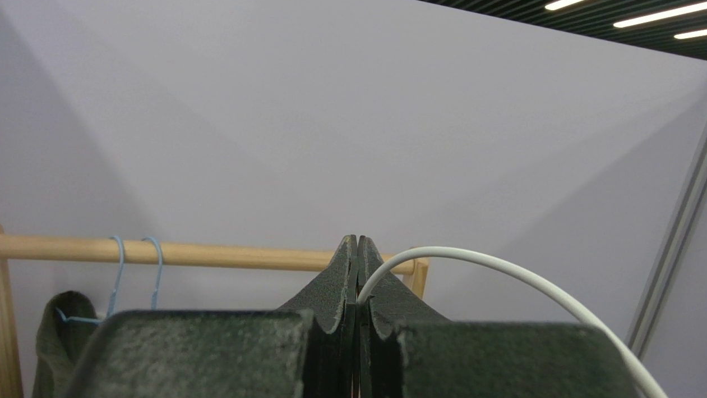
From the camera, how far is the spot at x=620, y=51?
596 millimeters.

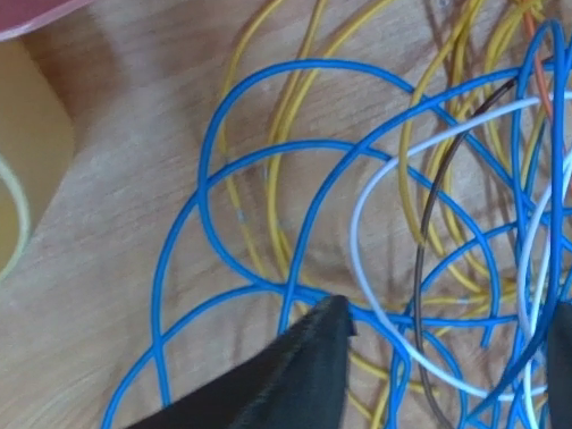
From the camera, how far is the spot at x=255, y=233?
192 millimeters.

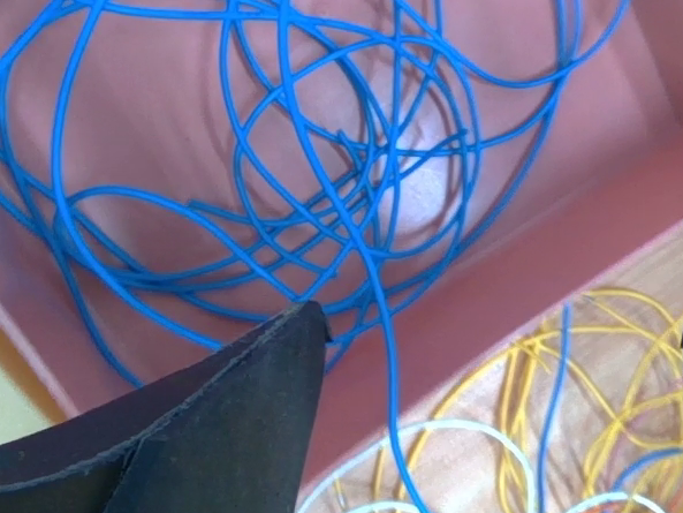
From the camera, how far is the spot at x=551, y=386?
253 millimeters.

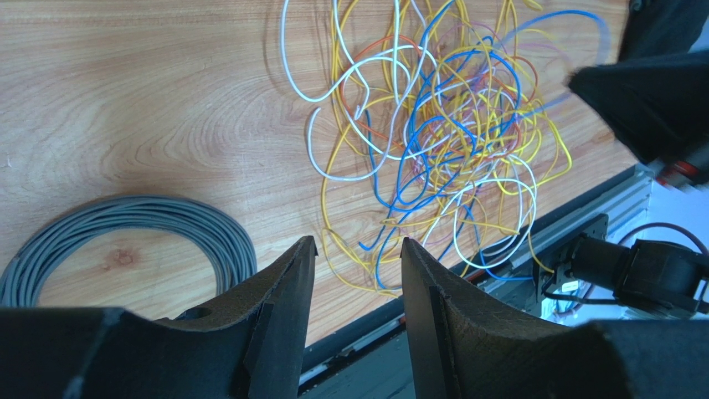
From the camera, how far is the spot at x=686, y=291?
394 millimeters.

